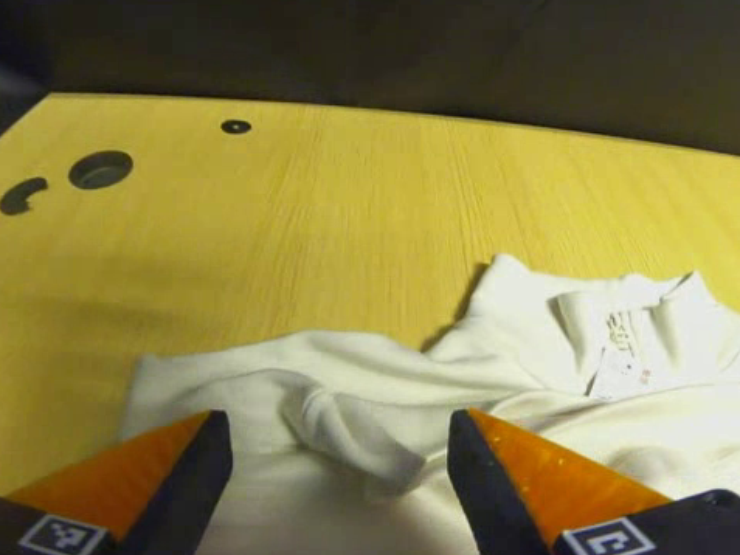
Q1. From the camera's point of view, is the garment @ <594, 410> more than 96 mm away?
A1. Yes

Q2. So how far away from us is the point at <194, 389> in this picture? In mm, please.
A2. 227 mm

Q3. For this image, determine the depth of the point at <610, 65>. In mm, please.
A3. 367 mm

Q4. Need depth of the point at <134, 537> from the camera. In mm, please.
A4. 78 mm

